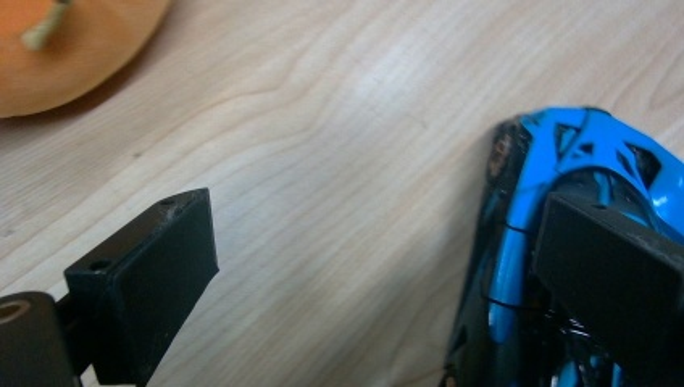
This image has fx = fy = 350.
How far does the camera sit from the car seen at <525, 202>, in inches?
Approximately 4.5 inches.
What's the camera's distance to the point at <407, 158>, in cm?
Approximately 14.7 centimeters.
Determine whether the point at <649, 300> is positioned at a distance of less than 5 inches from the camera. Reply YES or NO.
YES.
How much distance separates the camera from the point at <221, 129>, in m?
Approximately 0.150 meters.
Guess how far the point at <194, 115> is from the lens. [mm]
Approximately 153 millimeters.
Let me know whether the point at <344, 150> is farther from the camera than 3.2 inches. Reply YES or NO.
YES.
